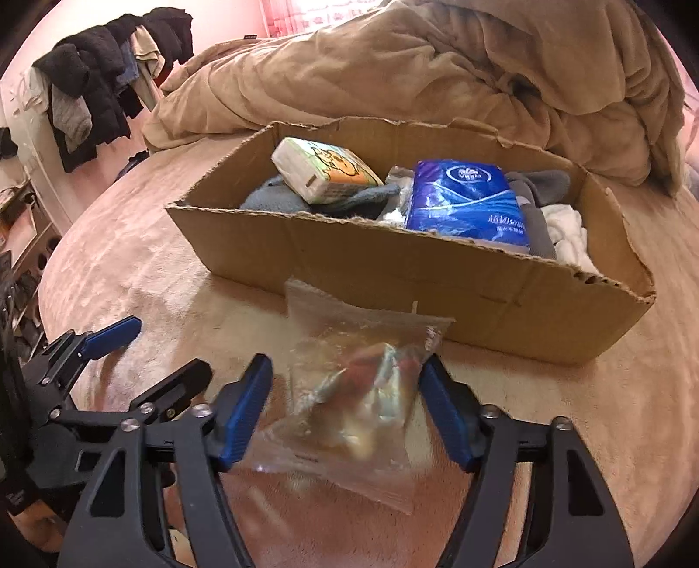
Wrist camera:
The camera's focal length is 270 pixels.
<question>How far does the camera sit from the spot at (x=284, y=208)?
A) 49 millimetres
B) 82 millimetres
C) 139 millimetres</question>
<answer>C)</answer>
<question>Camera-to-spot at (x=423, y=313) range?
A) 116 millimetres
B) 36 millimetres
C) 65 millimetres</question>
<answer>A)</answer>
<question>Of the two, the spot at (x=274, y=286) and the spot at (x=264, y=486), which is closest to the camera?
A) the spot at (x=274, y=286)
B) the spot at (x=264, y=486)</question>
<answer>B)</answer>
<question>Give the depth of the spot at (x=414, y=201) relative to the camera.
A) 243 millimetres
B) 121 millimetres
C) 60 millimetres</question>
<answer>B)</answer>
